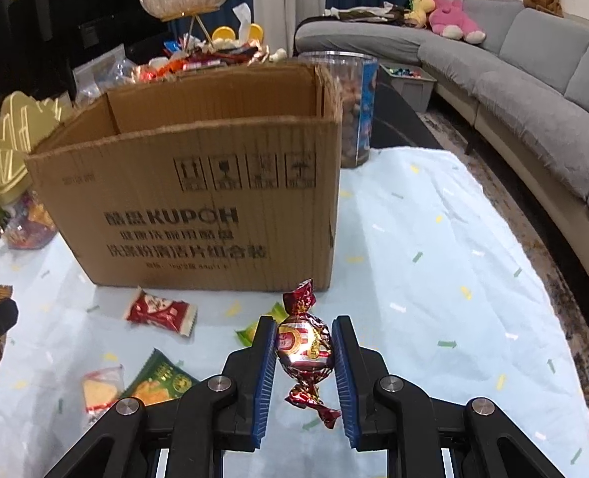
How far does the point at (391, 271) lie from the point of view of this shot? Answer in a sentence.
The depth at the point at (391, 271) is 26.7 centimetres.
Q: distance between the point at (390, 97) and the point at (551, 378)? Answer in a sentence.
Measured in 3D, the distance from the point at (390, 97) to the point at (551, 378) is 62.0 centimetres.
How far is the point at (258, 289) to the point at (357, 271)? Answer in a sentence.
From the point at (258, 289) to the point at (357, 271) it is 8.8 centimetres.
